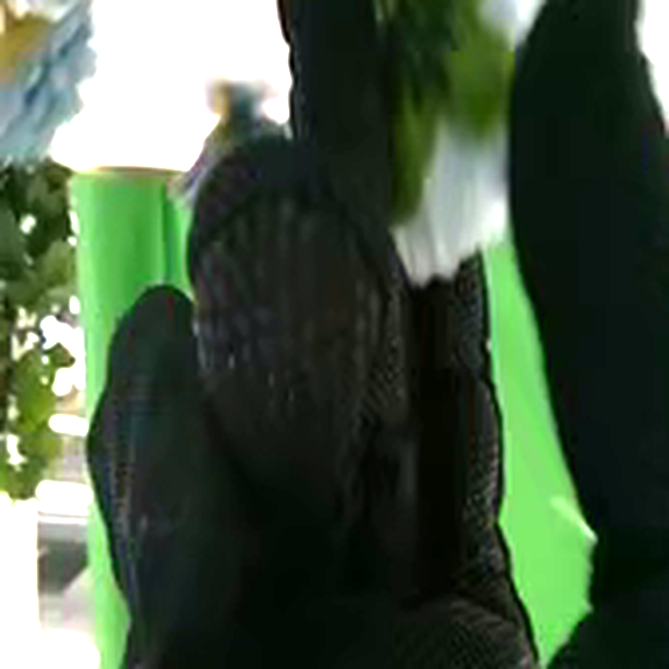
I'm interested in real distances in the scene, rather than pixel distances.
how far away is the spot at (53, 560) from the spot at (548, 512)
around 3.36m

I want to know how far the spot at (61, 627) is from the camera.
around 3.07m

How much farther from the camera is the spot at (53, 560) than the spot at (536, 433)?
around 2.08m

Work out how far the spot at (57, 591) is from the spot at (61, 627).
around 0.14m

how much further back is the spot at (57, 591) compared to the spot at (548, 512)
around 2.00m

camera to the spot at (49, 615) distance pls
around 3.07m

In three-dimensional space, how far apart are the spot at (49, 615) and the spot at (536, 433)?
around 3.35m

